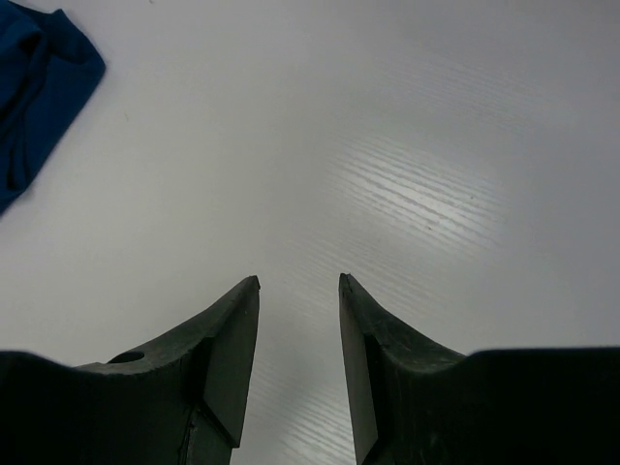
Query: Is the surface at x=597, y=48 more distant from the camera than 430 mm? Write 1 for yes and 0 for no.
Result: 0
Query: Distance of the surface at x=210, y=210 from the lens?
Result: 309 mm.
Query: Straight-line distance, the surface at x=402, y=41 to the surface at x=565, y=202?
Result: 173 mm.
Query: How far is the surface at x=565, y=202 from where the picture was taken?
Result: 274 mm.
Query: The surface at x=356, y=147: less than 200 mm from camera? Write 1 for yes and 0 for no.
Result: 0
